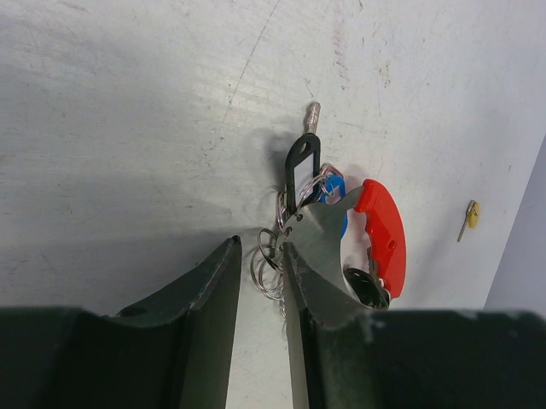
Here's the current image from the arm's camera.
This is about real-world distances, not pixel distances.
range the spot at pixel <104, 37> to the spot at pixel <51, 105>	2.5 cm.
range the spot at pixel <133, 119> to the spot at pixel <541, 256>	79.5 cm.
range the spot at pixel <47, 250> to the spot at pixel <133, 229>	2.7 cm.
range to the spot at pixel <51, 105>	9.2 cm.
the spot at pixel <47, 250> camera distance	10.2 cm.
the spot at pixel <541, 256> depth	64.7 cm.
